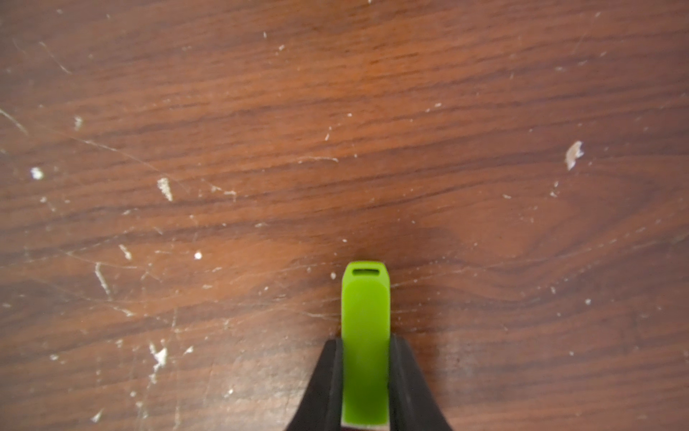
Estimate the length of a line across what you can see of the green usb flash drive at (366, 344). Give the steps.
Real size ≈ 1.7 cm
Opposite edges: (342, 344), (389, 344)
Size in the image = 389 − 342 = 47 px
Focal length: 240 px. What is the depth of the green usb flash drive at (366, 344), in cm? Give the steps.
Depth = focal length × real size ÷ size in the image = 240 × 1.7 ÷ 47 = 8.7 cm
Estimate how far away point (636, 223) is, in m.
0.099
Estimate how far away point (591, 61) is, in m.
0.100
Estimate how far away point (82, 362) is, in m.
0.108
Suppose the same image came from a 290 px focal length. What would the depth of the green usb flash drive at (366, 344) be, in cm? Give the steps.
Depth = focal length × real size ÷ size in the image = 290 × 1.7 ÷ 47 = 10.5 cm
